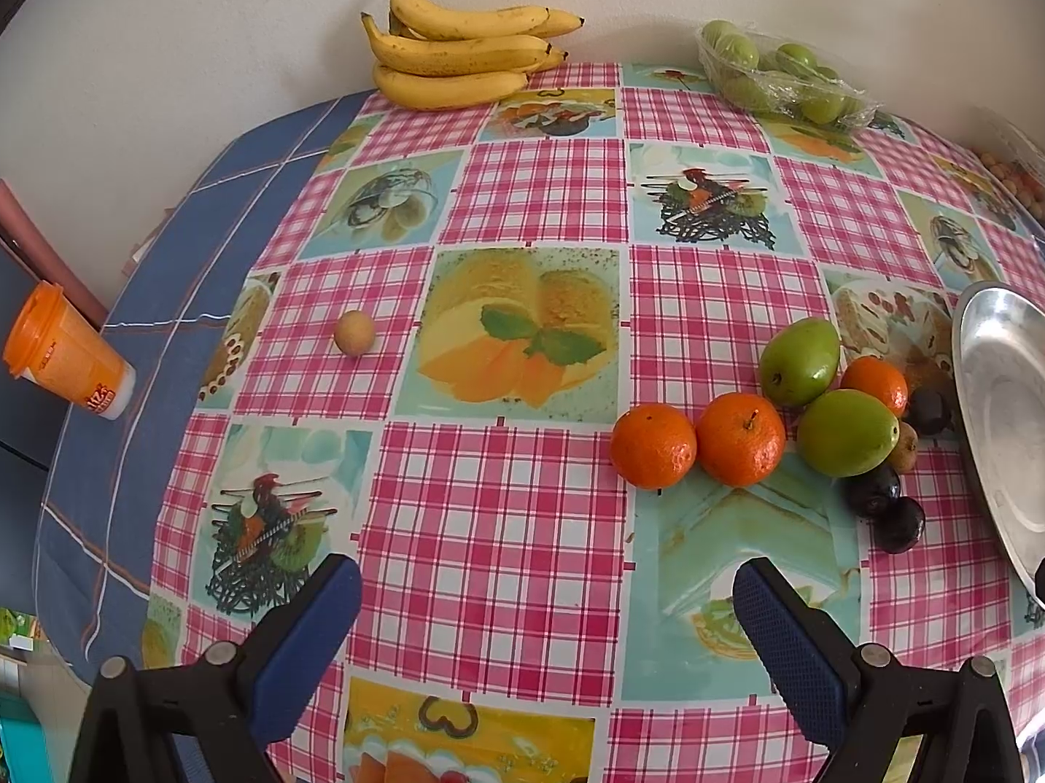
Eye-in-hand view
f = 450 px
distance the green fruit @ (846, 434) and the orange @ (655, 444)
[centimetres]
8.4 cm
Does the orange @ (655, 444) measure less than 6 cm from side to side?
yes
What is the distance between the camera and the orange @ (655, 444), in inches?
6.9 in
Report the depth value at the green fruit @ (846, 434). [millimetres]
157 mm
